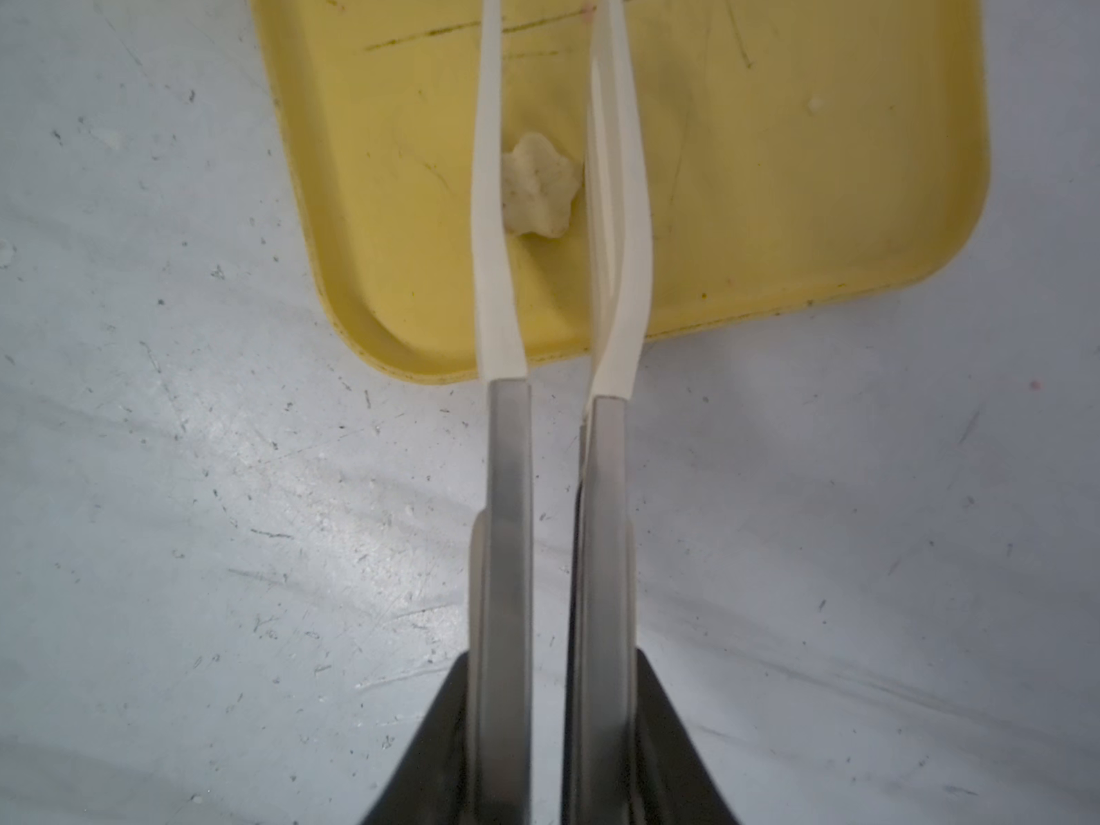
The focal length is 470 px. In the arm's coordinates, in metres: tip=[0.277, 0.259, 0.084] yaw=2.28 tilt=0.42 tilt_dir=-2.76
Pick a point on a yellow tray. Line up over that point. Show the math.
Yellow tray: at (811, 102)
Where the gripper would land: (554, 675)
Error right in the picture ≈ 0.095 m
Error up in the picture ≈ 0.143 m
Picture right, in the arm's axes = (cos(yaw), sin(yaw)) = (cos(2.28), sin(2.28)) = (-0.651, 0.759)
Picture up, in the arm's axes = (-sin(yaw), cos(yaw)) = (-0.759, -0.651)
Move = error right × picture right + error up × picture up = 0.095 × (-0.651, 0.759) + 0.143 × (-0.759, -0.651) = (-0.170, -0.021) m
Goal = tip + move = (0.277, 0.259) + (-0.170, -0.021) = (0.107, 0.238) m
Distance to move = √((-0.170)² + (-0.021)²) = 0.171 m
Lined up already (within 0.02 m)? 0.171 ≥ 0.02, so no
